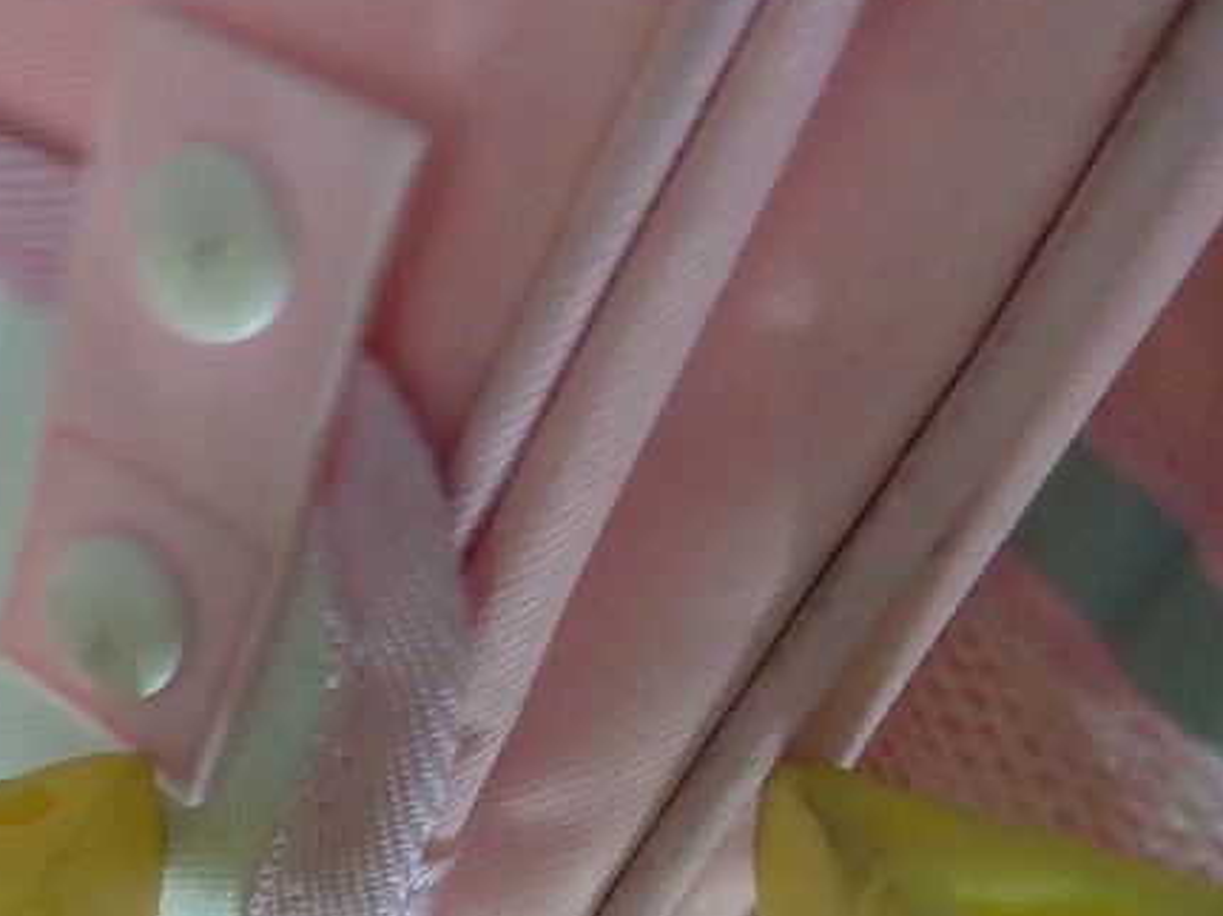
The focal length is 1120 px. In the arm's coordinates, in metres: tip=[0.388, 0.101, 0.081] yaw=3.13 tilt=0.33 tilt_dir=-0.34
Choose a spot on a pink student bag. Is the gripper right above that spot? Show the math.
Pink student bag: pixel (402, 285)
Going straight down, the gripper lands at: (465, 815)
Offset right in the image ~ -0.007 m
Offset up in the image ~ 0.043 m
Image right, in the arm's axes = (cos(yaw), sin(yaw)) = (cos(3.13), sin(3.13)) = (-1.000, 0.012)
Image up, in the arm's axes = (-sin(yaw), cos(yaw)) = (-0.012, -1.000)
Move = offset right * image right + offset up * image up = -0.007 * (-1.000, 0.012) + 0.043 * (-0.012, -1.000) = (0.006, -0.043) m
Target = tip + move = (0.388, 0.101) + (0.006, -0.043) = (0.394, 0.058) m
Distance to move = sqrt(0.006**2 + (-0.043)**2) = 0.043 m
Lined up (within 0.02 m)? 0.043 >= 0.02, so no
